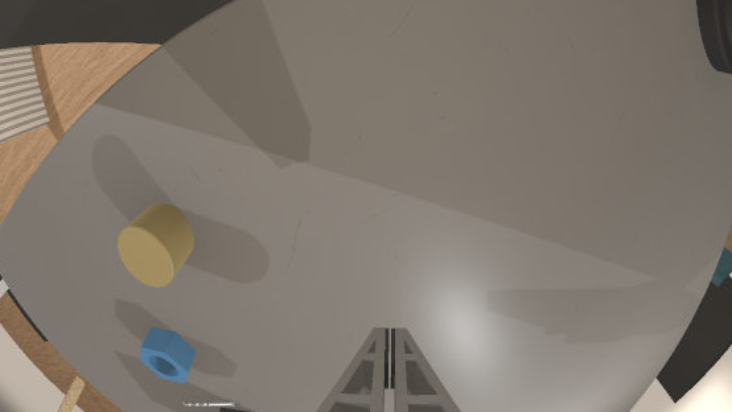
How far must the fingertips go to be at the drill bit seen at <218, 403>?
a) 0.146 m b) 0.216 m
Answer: b) 0.216 m
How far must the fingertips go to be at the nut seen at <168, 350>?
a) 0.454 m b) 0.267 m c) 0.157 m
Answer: c) 0.157 m
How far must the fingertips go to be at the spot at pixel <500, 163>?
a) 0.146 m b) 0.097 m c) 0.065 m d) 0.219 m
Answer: b) 0.097 m
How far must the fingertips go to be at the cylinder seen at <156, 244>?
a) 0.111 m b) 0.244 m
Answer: a) 0.111 m
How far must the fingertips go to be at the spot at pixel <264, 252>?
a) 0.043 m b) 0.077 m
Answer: b) 0.077 m
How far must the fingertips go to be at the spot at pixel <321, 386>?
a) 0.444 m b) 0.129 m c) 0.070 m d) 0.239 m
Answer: b) 0.129 m
